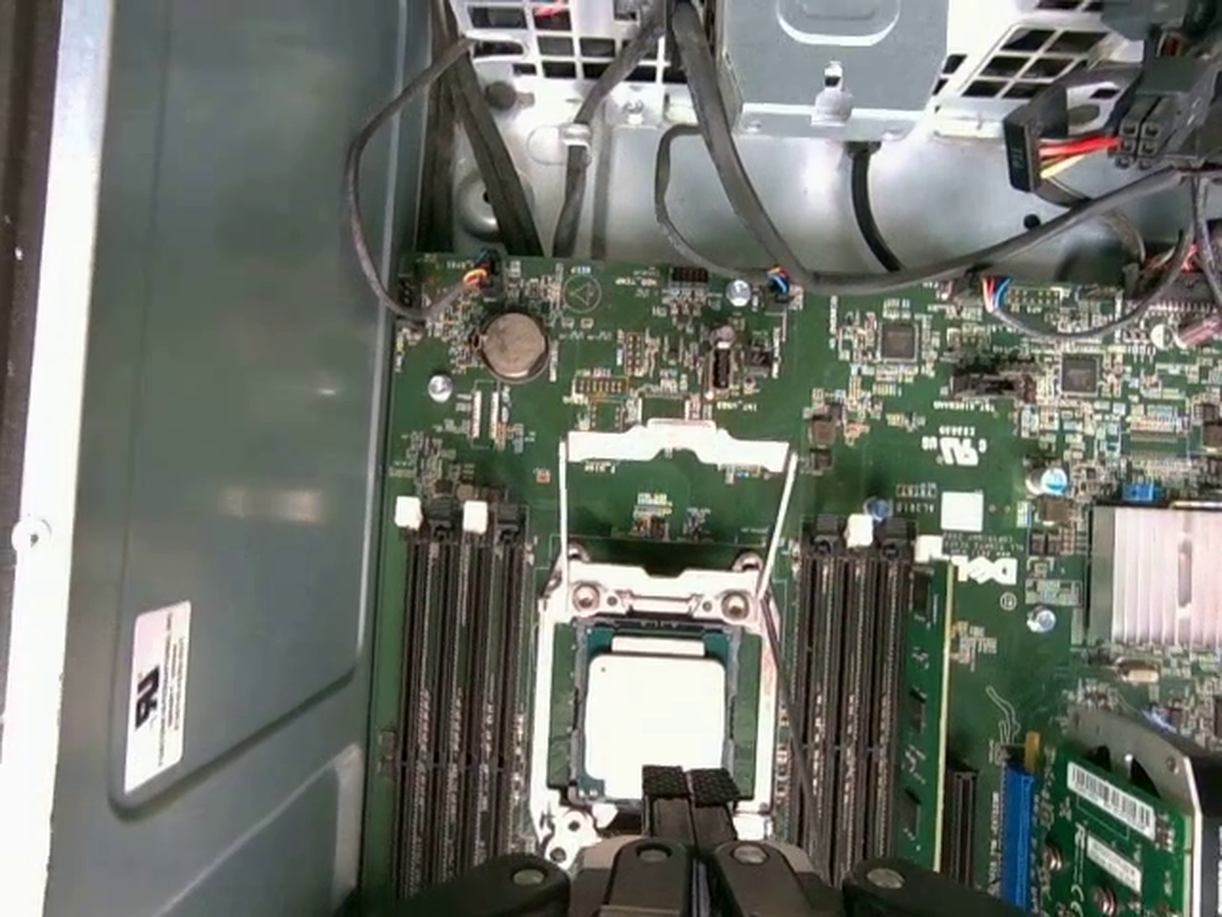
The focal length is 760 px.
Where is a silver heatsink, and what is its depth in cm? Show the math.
Pixel: (1158, 574)
Opposite edges: (1155, 509), (1155, 644)
Size in the image = 644 - 509 = 135 px
True size: about 4.1 cm
Depth = focal length * true size / size in the image = 760 * 4.1 / 135 = 23.1 cm
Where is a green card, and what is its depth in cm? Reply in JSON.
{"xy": [1127, 822], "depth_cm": 18.2}
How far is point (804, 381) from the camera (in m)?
0.241
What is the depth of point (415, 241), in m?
0.260
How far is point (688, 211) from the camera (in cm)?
25.8
